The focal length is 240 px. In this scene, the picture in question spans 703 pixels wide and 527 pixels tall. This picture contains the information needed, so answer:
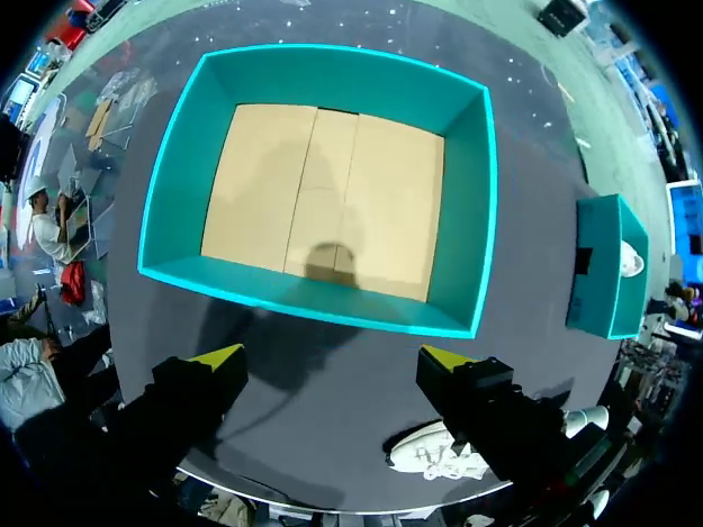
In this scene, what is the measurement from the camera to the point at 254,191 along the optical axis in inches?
12.56

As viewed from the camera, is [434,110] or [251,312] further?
[251,312]

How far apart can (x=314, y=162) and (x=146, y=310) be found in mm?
410

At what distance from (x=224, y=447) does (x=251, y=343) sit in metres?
0.30

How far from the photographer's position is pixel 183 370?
6.3 cm

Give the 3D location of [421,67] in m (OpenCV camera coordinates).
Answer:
(0.084, -0.227, 0.198)

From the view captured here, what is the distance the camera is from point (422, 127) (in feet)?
1.05

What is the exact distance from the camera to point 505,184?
1.135 feet

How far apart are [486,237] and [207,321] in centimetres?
40.7

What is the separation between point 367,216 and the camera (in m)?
0.33

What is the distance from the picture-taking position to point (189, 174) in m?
0.25

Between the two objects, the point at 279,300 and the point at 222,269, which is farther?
the point at 222,269

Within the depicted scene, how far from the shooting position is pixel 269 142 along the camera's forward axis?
0.32m

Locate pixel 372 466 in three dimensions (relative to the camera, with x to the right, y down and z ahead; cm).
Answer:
(5.0, 42.8, 36.4)

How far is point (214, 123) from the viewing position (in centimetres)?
26.3

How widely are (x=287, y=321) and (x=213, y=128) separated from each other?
1.033 ft

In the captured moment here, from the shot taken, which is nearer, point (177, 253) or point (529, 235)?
point (177, 253)

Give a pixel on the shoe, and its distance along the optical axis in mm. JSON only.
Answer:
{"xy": [434, 455], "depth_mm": 304}
